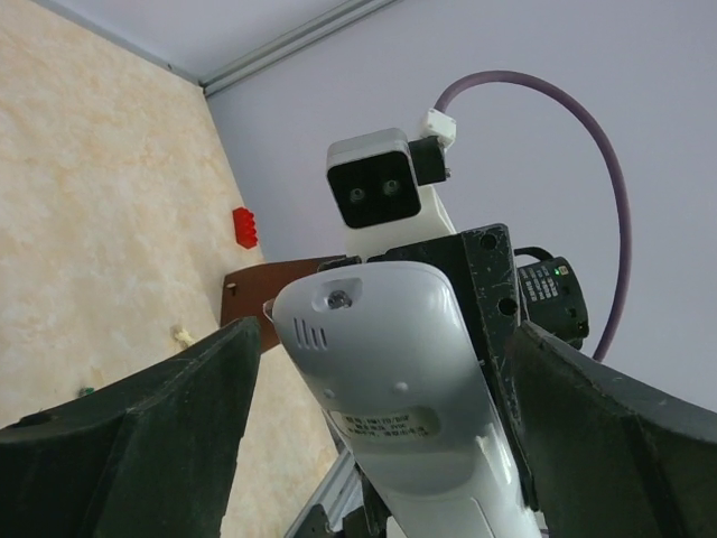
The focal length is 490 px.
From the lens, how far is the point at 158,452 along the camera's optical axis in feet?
0.27

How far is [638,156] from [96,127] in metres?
0.77

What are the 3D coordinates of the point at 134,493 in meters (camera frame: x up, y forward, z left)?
(-0.034, 0.075, 0.034)

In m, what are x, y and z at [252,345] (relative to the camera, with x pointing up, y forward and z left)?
(-0.022, 0.137, 0.030)

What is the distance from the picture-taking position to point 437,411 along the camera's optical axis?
0.11 m

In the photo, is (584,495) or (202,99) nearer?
(584,495)

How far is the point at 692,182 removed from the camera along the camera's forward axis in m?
0.72

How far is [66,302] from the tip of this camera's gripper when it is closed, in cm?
41.4

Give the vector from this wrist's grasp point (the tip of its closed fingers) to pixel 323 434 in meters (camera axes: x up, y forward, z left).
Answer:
(-0.264, 0.685, 0.067)

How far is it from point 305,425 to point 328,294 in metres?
0.73

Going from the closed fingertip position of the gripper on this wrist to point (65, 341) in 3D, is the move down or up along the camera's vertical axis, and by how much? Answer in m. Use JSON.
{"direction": "down", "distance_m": 0.045}

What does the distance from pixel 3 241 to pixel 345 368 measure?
0.44 metres

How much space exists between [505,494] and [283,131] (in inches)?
33.86

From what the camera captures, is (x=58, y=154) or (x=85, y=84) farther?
(x=85, y=84)

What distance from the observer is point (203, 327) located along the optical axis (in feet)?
2.08

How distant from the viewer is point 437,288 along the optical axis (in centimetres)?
10.7

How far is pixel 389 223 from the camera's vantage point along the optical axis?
0.26m

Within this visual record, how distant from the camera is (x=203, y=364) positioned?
4.06 inches

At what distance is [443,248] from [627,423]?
162 millimetres

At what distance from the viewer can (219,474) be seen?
0.366 ft

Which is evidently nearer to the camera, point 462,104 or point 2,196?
point 2,196

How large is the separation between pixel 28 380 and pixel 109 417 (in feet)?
1.32

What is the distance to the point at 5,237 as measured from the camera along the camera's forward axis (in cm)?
42.4

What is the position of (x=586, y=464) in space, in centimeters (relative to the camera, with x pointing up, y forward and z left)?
(-3.6, 8.8, -4.3)

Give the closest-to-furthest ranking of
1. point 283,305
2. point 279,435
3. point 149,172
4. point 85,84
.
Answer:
point 283,305
point 85,84
point 149,172
point 279,435

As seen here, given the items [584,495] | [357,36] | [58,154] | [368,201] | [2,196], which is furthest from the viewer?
[357,36]

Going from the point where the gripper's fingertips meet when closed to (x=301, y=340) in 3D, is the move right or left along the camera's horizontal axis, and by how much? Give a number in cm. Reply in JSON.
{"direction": "left", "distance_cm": 2.0}
